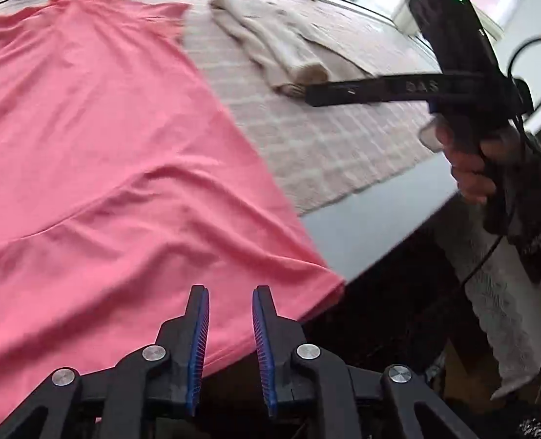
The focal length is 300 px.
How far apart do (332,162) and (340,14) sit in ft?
2.430

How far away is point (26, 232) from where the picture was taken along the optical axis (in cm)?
14.9

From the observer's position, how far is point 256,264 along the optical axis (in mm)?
213

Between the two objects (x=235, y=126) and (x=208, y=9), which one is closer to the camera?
(x=235, y=126)

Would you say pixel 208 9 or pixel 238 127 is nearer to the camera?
pixel 238 127

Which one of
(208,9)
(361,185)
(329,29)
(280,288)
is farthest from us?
(329,29)

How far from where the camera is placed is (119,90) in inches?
9.62

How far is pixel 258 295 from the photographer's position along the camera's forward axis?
11.3cm

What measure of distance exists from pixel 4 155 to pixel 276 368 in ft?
0.817

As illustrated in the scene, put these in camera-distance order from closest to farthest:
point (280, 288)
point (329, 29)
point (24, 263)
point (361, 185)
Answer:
point (24, 263) < point (280, 288) < point (361, 185) < point (329, 29)

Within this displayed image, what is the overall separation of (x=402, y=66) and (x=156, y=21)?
62.6 centimetres

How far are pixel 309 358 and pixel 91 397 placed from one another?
0.061 meters

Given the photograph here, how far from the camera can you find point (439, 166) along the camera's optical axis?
0.412m

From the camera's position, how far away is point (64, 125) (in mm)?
201

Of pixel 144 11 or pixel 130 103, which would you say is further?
pixel 144 11

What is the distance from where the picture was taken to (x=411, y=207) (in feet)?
1.069

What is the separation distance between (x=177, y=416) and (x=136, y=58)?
0.341 meters

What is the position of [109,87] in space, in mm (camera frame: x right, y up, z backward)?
(-154, 131, -242)

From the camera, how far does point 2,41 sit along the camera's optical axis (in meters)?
0.216

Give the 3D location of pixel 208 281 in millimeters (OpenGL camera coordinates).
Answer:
(-41, -41, -193)

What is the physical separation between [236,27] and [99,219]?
14.61 inches

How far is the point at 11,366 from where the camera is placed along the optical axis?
110mm

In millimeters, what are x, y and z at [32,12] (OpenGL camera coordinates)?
(-349, 321, -262)
